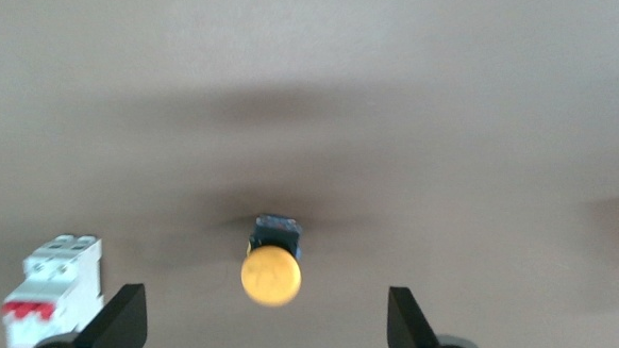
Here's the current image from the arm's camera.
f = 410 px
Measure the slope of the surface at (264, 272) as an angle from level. Approx. 5°.
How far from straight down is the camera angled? Approx. 16°.
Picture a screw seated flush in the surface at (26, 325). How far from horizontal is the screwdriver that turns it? Approx. 85°.
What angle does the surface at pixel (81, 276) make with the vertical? Approx. 0°.
